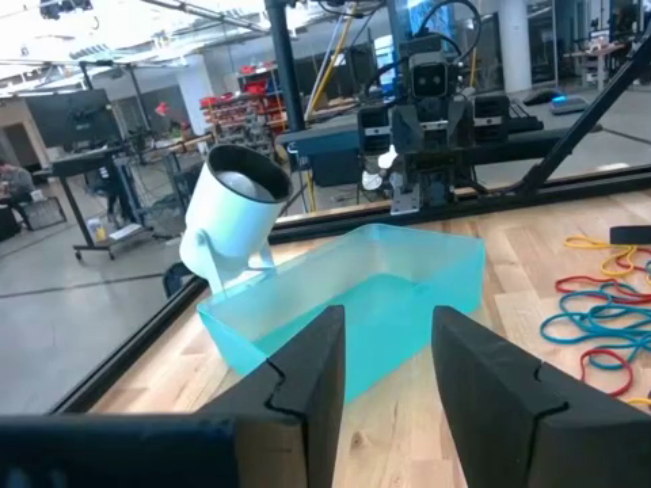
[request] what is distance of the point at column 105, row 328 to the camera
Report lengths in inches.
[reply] 83.2 inches
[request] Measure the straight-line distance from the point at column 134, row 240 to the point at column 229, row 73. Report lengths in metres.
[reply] 1.535 metres
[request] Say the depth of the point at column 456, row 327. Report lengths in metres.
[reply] 0.089 metres
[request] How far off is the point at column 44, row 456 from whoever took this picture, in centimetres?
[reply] 3.5 centimetres
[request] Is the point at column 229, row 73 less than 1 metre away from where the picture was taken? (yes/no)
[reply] no
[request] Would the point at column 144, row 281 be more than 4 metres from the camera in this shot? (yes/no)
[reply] no
